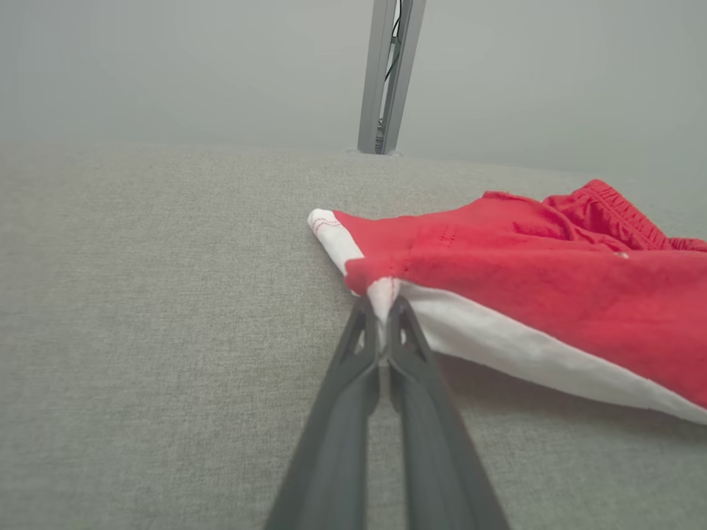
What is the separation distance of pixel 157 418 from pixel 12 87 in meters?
0.652

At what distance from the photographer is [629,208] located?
22.3 centimetres

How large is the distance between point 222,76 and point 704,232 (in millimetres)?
633

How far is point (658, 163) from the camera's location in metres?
0.687

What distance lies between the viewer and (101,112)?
1.883ft

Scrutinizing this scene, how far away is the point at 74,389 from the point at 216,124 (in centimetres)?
53.7

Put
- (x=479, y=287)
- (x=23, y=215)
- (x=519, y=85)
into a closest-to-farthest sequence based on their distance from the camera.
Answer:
1. (x=479, y=287)
2. (x=23, y=215)
3. (x=519, y=85)

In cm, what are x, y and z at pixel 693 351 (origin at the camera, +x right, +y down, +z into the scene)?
(12.9, 3.3, 12.0)

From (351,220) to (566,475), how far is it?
170mm

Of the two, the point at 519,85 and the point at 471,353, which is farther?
the point at 519,85

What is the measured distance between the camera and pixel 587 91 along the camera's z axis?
593 millimetres

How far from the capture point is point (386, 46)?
1.781 ft

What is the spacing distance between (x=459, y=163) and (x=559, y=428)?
278mm

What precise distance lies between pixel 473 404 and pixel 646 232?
0.170 m

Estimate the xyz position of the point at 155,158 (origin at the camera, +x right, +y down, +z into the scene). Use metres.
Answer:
(-0.152, -0.082, 0.294)

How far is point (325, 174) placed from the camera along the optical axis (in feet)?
0.986

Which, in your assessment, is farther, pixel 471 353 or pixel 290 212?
pixel 290 212

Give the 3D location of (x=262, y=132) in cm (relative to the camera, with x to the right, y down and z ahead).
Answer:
(-14.5, -21.5, 61.1)

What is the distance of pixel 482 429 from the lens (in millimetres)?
145

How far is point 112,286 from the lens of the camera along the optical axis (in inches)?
7.34

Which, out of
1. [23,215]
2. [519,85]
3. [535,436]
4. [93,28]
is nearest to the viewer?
[535,436]

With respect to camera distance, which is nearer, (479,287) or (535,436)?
(479,287)

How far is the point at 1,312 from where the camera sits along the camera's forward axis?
17.1 cm
